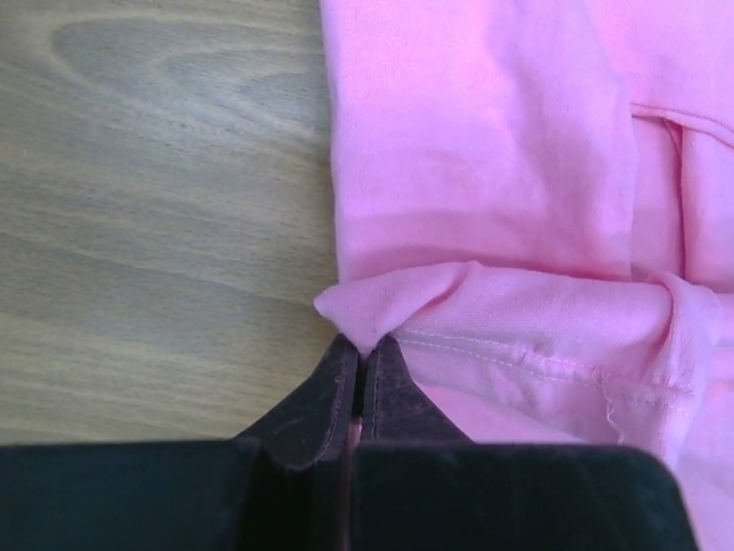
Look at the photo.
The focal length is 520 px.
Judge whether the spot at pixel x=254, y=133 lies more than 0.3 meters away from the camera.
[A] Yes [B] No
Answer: [B]
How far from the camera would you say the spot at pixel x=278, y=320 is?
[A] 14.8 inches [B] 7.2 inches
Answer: [B]
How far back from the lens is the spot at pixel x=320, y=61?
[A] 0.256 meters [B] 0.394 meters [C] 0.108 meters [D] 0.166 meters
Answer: [D]
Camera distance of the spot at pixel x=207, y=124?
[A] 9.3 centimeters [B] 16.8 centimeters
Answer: [B]
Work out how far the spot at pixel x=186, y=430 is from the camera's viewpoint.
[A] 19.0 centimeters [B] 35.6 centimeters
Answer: [A]
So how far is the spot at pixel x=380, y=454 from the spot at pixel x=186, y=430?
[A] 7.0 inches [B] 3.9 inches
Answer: [A]
